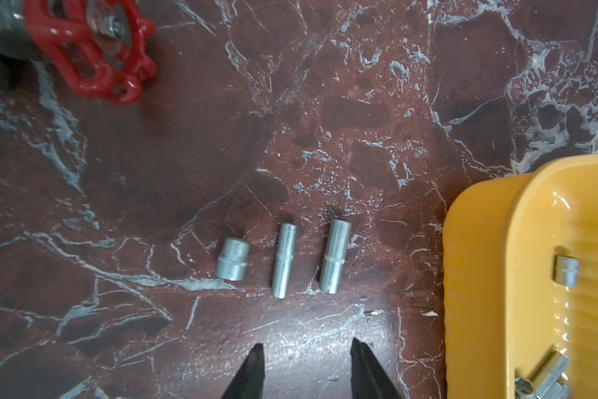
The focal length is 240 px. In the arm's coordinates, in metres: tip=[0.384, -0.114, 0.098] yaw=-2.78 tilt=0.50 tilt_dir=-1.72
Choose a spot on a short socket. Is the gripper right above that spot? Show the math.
Short socket: at (231, 265)
Where the gripper would land: (282, 292)
Error right in the picture ≈ -0.033 m
Error up in the picture ≈ 0.021 m
Picture right, in the arm's axes = (cos(yaw), sin(yaw)) = (cos(-2.78), sin(-2.78)) = (-0.935, -0.354)
Picture up, in the arm's axes = (-sin(yaw), cos(yaw)) = (0.354, -0.935)
Move = error right × picture right + error up × picture up = -0.033 × (-0.935, -0.354) + 0.021 × (0.354, -0.935) = (0.038, -0.008) m
Target = tip + move = (0.384, -0.114) + (0.038, -0.008) = (0.422, -0.122) m
Length of the move = √(0.038² + (-0.008)²) = 0.039 m
Lined up (within 0.02 m)? 0.039 ≥ 0.02, so no
